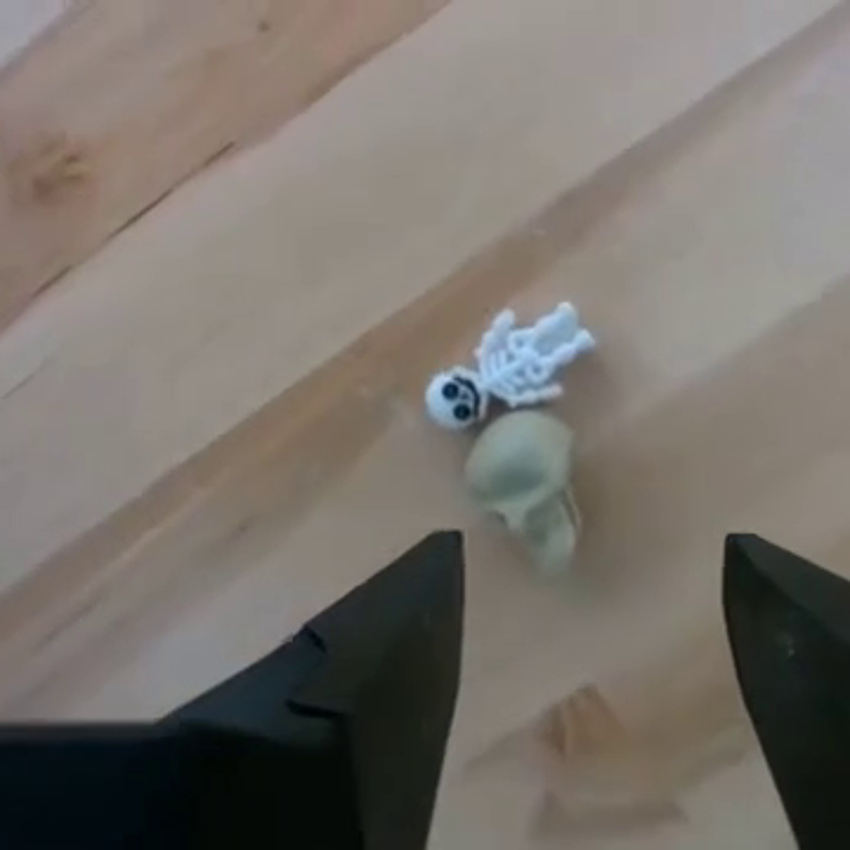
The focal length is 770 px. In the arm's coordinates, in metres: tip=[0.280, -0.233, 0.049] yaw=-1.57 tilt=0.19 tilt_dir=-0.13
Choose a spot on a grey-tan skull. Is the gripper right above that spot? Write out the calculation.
Grey-tan skull: pixel (522, 449)
Where the gripper would land: (572, 492)
Gap right in the image ≈ -0.010 m
Gap up in the image ≈ 0.010 m
Image right, in the arm's axes = (cos(yaw), sin(yaw)) = (cos(-1.57), sin(-1.57)) = (0.001, -1.000)
Image up, in the arm's axes = (-sin(yaw), cos(yaw)) = (1.000, 0.001)
Move = gap right * image right + gap up * image up = -0.010 * (0.001, -1.000) + 0.010 * (1.000, 0.001) = (0.010, 0.010) m
New position = tip + move = (0.280, -0.233) + (0.010, 0.010) = (0.290, -0.223) m
Distance to move = sqrt(0.010^2 + 0.010^2) = 0.014 m
Lined up (within 0.02 m)? 0.014 < 0.02, so yes
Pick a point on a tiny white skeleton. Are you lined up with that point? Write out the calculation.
Tiny white skeleton: pixel (522, 355)
Where the gripper would land: (572, 492)
Gap right in the image ≈ -0.009 m
Gap up in the image ≈ 0.028 m
Image right, in the arm's axes = (cos(yaw), sin(yaw)) = (cos(-1.57), sin(-1.57)) = (0.001, -1.000)
Image up, in the arm's axes = (-sin(yaw), cos(yaw)) = (1.000, 0.001)
Move = gap right * image right + gap up * image up = -0.009 * (0.001, -1.000) + 0.028 * (1.000, 0.001) = (0.028, 0.009) m
New position = tip + move = (0.280, -0.233) + (0.028, 0.009) = (0.308, -0.224) m
Distance to move = sqrt(0.028^2 + 0.009^2) = 0.029 m
Lined up (within 0.02 m)? 0.029 >= 0.02, so no
